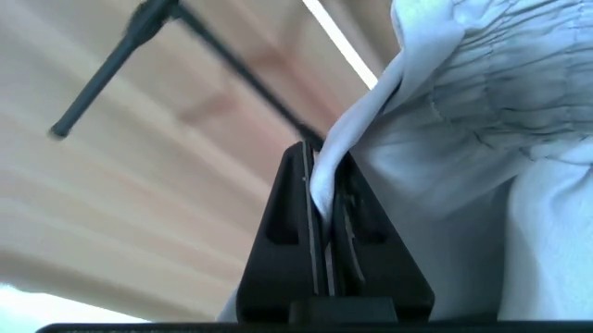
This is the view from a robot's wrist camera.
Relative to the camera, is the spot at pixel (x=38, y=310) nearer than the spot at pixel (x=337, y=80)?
No
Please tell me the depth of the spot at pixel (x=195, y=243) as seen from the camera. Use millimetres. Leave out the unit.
1078
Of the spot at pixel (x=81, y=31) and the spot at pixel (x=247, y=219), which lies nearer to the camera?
spot at pixel (x=81, y=31)
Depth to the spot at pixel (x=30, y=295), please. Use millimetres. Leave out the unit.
1010
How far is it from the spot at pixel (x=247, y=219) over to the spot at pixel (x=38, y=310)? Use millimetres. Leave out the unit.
801
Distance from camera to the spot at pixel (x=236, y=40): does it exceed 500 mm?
Yes
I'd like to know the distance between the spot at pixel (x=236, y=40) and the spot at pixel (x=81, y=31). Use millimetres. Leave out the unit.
294
